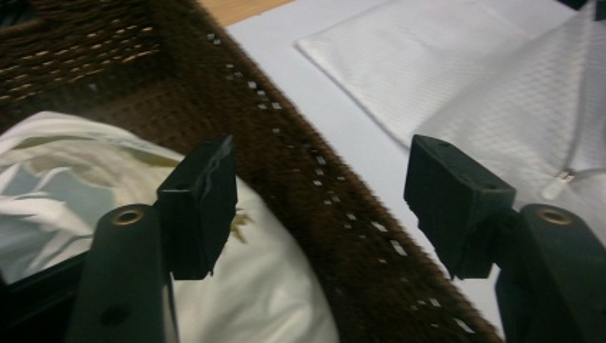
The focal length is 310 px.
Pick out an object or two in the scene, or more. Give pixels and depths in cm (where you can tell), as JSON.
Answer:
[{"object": "basket wall", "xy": [215, 86], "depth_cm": 23.8}, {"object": "garment", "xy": [272, 285]}]

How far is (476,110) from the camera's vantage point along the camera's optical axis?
284 mm

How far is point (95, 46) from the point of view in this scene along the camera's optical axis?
283mm

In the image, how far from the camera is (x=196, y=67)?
0.830ft

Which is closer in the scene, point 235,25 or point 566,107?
point 566,107

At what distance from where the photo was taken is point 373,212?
0.142 m

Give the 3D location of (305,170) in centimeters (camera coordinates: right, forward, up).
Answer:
(0.1, 18.0, 0.1)

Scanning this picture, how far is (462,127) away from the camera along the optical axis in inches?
11.38

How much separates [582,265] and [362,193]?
89mm

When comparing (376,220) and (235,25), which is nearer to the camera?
(376,220)

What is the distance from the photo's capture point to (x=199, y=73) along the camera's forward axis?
25.3 centimetres

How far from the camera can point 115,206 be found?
0.506 ft

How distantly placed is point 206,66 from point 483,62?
33.6cm

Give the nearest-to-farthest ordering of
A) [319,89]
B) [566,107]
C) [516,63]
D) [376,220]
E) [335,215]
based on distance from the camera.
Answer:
[376,220] < [335,215] < [566,107] < [516,63] < [319,89]

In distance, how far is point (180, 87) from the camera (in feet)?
1.015

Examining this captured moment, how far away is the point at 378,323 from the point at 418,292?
74 mm

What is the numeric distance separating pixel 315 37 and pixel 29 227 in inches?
12.98

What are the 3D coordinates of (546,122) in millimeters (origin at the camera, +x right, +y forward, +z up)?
(196, 248, 40)
